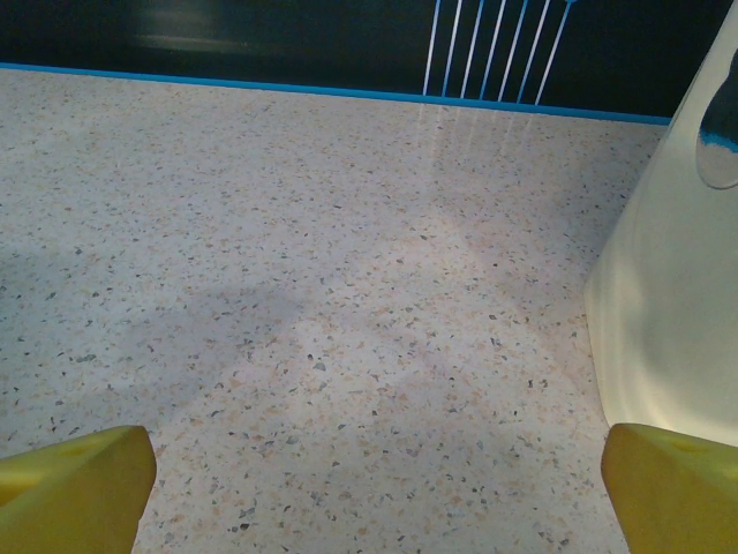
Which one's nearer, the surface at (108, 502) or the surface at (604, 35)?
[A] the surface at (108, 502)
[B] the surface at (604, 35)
A
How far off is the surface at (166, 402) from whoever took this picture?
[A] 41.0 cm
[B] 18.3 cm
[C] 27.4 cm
B
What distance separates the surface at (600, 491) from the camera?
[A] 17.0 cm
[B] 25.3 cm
A
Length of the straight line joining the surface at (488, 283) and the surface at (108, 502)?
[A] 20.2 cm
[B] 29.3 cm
A
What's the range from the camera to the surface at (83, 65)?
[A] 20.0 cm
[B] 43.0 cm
B
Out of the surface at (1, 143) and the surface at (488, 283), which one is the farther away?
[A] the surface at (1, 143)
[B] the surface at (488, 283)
A
